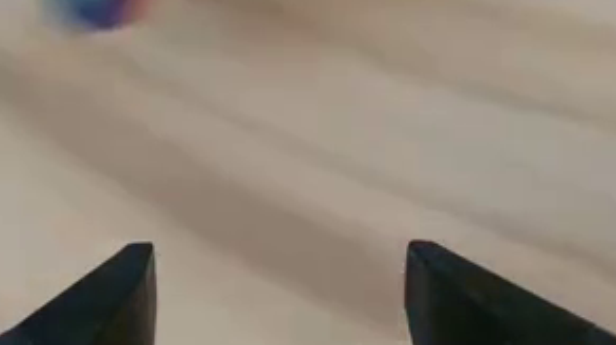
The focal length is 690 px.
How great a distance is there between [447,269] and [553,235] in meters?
0.140

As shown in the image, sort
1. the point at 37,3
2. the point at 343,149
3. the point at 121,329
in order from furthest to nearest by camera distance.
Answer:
the point at 37,3 > the point at 343,149 > the point at 121,329

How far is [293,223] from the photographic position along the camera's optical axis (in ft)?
0.858

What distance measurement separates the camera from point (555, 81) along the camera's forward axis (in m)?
0.225

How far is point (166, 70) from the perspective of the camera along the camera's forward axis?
0.290 meters

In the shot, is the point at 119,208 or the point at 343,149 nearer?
the point at 343,149

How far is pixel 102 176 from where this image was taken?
304 mm

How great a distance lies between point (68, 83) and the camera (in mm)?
314

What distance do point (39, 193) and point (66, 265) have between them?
0.128 feet

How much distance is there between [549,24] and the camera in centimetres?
22.6

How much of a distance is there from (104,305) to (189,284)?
0.208 metres

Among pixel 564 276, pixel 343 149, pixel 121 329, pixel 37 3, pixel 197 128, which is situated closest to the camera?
pixel 121 329

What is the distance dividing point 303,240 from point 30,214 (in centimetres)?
14.9

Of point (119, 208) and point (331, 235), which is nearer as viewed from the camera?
point (331, 235)

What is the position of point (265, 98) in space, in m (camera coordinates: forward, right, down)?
(0.268, -0.017, -0.029)

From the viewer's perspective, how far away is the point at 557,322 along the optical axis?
0.081m

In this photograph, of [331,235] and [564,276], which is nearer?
[564,276]

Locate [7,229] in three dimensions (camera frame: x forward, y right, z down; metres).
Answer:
(0.330, -0.152, 0.029)

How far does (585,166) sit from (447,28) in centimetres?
6.3

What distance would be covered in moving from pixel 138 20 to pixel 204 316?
5.22 inches

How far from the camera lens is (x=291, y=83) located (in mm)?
263

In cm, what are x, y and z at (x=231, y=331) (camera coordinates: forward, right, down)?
(27.2, -3.1, 6.3)

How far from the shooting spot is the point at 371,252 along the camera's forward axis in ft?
0.815
